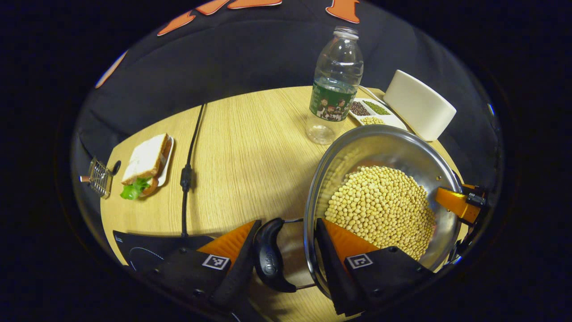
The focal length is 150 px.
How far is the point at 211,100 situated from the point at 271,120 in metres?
0.257

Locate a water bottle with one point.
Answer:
[335,85]

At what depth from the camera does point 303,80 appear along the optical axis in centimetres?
40.8

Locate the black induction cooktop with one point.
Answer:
[147,248]

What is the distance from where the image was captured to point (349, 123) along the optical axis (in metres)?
0.277

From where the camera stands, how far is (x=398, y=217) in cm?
14.1

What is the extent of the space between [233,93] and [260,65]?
0.438 ft

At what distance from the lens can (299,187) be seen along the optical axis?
197mm

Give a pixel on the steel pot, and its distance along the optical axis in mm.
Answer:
[380,143], 165 mm

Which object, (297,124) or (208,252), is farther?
(297,124)

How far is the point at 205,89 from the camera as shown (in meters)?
0.329

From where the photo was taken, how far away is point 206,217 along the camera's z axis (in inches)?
6.35

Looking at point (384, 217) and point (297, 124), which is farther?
point (297, 124)

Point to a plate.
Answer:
(169, 160)

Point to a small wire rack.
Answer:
(99, 177)

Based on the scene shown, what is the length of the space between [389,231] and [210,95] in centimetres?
55.7

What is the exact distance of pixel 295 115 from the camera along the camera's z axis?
29.4cm

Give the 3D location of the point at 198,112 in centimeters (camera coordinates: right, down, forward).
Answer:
(-23.9, -15.5, 30.9)

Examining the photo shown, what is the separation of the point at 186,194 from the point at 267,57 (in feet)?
1.453

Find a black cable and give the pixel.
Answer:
(185, 174)

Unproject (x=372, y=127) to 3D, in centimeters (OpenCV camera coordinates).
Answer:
(11.1, -5.1, 15.2)

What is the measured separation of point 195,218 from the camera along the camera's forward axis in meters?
0.157

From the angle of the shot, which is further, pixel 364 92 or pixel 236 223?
pixel 364 92
